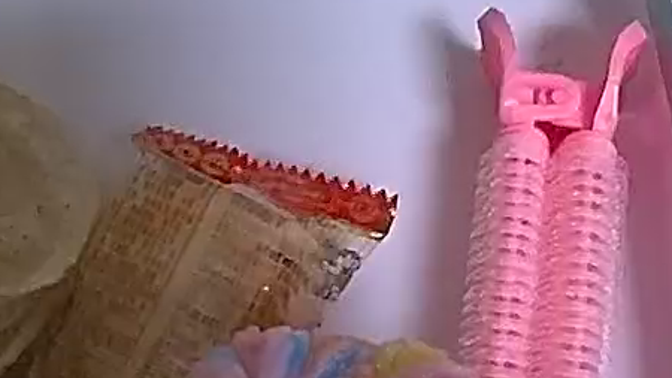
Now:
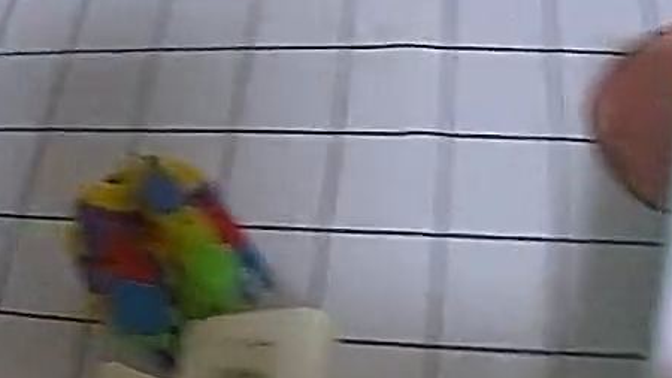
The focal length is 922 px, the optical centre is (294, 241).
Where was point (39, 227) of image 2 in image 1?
out of view
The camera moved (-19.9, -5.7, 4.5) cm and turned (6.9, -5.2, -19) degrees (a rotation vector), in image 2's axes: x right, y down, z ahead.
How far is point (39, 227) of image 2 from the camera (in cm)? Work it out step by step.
Same point in image 1: out of view, so can't triangulate
Depth by eye ≈ 25.2 cm
